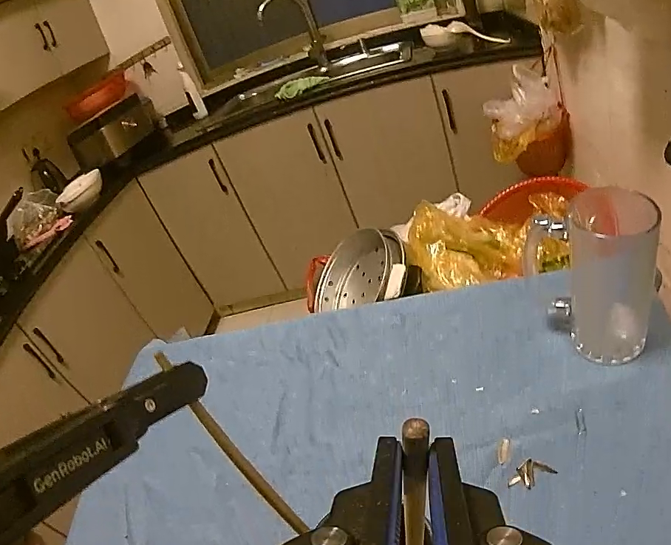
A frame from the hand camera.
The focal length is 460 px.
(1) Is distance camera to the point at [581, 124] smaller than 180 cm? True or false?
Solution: true
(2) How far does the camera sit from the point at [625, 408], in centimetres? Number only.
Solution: 32.2
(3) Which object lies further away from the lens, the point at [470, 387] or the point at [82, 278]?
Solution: point at [82, 278]
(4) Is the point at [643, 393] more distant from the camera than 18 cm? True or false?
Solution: true
